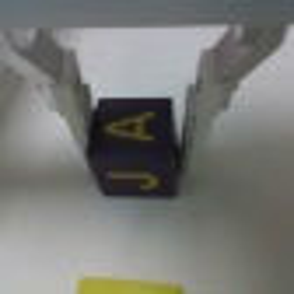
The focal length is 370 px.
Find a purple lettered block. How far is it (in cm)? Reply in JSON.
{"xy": [131, 152], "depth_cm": 14.6}
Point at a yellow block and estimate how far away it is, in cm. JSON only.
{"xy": [85, 285], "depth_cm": 11.8}
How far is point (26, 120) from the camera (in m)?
0.219
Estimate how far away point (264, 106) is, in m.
0.202
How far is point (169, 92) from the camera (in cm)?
21.8
